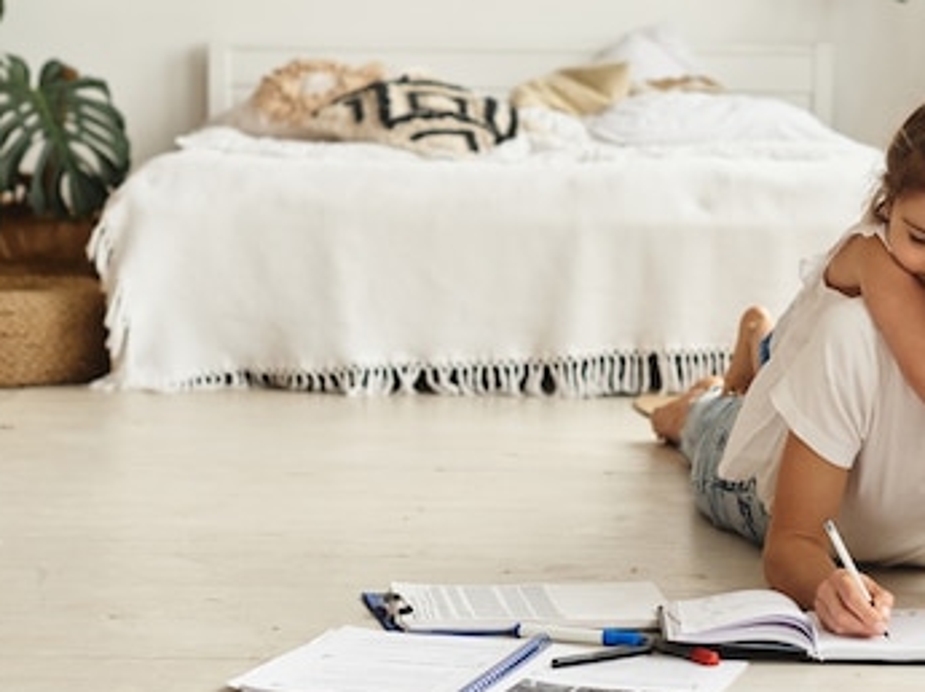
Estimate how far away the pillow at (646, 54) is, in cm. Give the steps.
Opposite edges: (593, 60), (687, 46)
Real size across the line of sight ≈ 24.6 cm
Size in the image = sqrt((687 - 593)^2 + (60 - 46)^2) = 95 px
Focal length ≈ 2200 px
Distance = focal length * real size / size in the image = 2200 * 24.6 / 95 = 569.7 cm
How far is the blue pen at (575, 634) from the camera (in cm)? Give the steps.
Opposite edges: (516, 631), (649, 639)
Real size across the line of sight ≈ 13.9 cm
Size in the image = sqrt((649 - 516)^2 + (639 - 631)^2) = 133 px
Distance = focal length * real size / size in the image = 2200 * 13.9 / 133 = 229.9 cm
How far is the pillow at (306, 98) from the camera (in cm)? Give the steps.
Opposite edges: (228, 118), (384, 72)
Real size across the line of sight ≈ 38.3 cm
Size in the image = sqrt((384 - 228)^2 + (118 - 72)^2) = 163 px
Distance = focal length * real size / size in the image = 2200 * 38.3 / 163 = 516.9 cm
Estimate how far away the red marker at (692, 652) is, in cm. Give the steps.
Opposite edges: (654, 643), (722, 660)
Real size across the line of sight ≈ 7.2 cm
Size in the image = sqrt((722 - 654)^2 + (660 - 643)^2) = 70 px
Distance = focal length * real size / size in the image = 2200 * 7.2 / 70 = 226.3 cm
